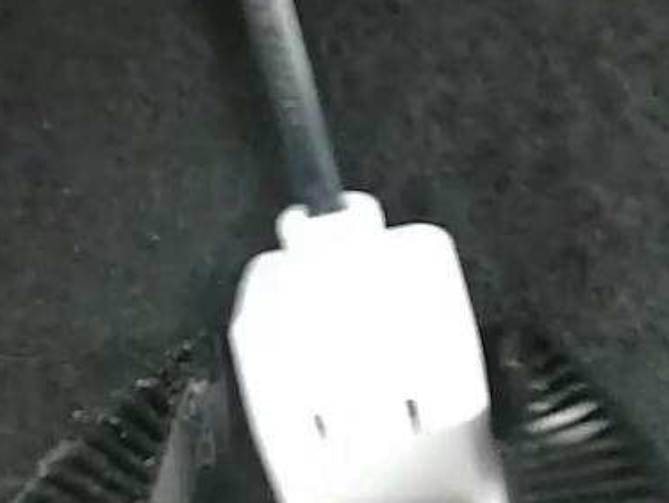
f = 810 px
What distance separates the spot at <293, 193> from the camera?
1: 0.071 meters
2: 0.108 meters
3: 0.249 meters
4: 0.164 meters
2
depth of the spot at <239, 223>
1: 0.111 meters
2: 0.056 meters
1
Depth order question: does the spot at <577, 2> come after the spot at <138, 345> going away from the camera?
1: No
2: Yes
1
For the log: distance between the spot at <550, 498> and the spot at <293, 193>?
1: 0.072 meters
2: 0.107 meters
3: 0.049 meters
3
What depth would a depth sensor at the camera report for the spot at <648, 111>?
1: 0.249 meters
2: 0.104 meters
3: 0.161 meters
2
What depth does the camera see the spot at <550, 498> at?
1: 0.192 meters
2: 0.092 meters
2
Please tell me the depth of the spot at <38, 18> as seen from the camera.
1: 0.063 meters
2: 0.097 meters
2
